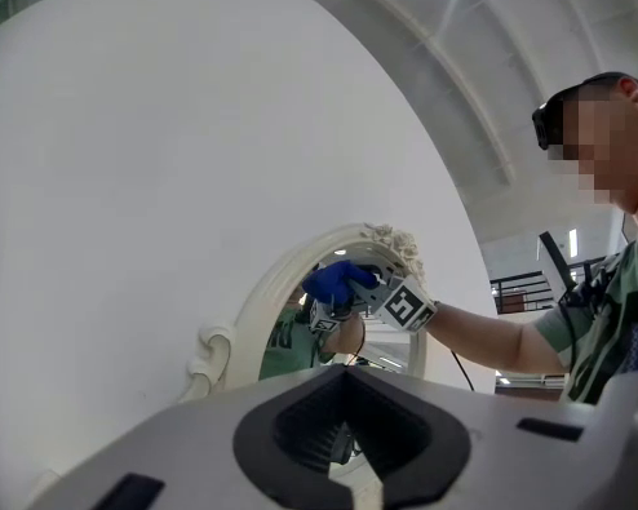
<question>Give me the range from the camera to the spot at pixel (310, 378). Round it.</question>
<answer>Approx. 9 centimetres</answer>
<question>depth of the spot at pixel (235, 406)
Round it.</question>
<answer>Approx. 6 centimetres</answer>
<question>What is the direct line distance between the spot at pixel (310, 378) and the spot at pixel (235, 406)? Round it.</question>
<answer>Approx. 4 centimetres</answer>
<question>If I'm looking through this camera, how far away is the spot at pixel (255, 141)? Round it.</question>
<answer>Approx. 40 centimetres</answer>
